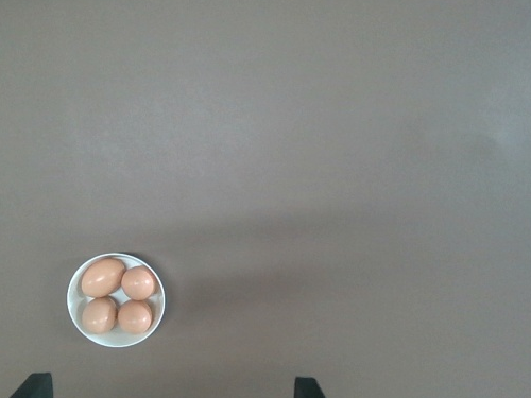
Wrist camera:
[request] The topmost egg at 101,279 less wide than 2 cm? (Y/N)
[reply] N
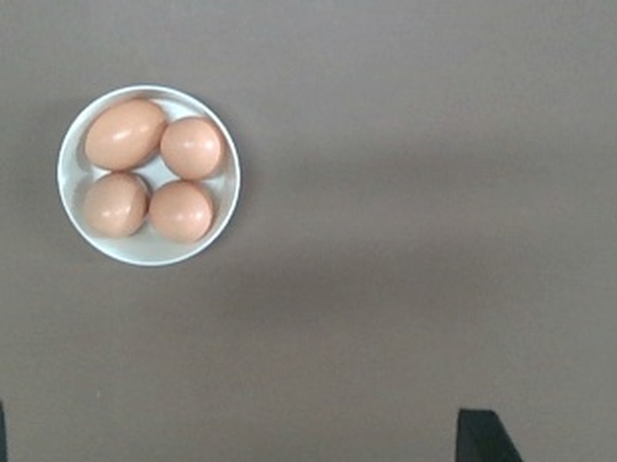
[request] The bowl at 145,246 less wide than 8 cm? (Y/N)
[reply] N
